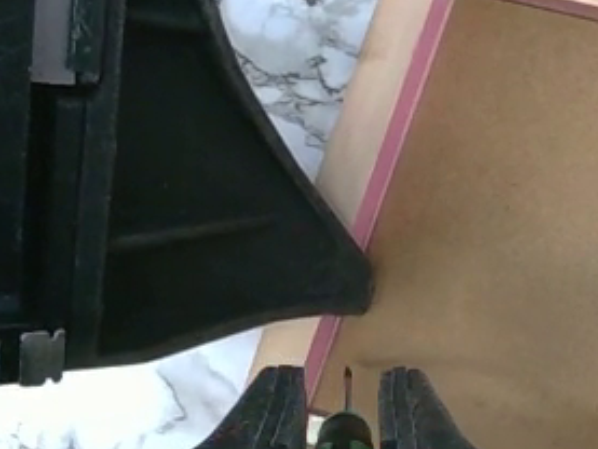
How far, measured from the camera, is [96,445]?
10.66 inches

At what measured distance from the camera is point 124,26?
0.483ft

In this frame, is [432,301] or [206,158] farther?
[432,301]

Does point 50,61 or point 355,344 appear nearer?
point 50,61

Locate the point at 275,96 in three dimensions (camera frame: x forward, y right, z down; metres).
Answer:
(0.249, -0.006, -0.037)

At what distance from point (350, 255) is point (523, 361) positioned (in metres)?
0.05

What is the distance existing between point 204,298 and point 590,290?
8.5 cm

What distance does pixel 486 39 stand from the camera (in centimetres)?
20.5

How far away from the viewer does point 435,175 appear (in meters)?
0.21

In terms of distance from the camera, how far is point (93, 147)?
0.454 feet

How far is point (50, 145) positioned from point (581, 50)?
12.1cm

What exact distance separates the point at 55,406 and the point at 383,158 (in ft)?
0.48

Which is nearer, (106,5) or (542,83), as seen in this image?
(106,5)

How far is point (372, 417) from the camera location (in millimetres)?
210

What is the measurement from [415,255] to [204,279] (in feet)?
0.19

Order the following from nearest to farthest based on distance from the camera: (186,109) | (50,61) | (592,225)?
(50,61) < (186,109) < (592,225)

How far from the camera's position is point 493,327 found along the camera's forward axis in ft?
0.64

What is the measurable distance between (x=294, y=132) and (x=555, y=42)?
7.9 centimetres

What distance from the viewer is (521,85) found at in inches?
7.84

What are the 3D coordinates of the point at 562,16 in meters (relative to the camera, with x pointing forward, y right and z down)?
(0.196, 0.062, -0.049)

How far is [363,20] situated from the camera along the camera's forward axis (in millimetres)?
236

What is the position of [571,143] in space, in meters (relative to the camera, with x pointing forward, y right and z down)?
(0.191, 0.062, -0.019)

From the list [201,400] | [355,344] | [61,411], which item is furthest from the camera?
[61,411]
